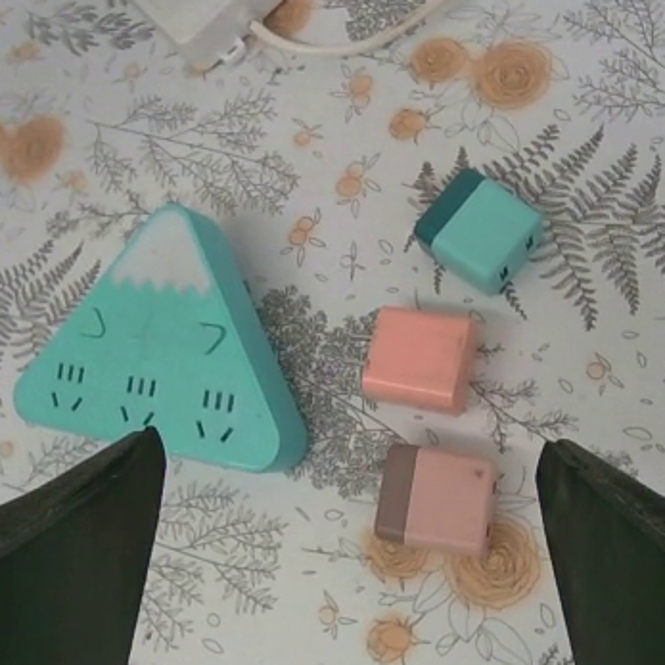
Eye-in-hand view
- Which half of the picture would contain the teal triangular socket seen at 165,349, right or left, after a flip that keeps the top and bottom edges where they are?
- right
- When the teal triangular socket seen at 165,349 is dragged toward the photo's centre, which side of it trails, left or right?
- left
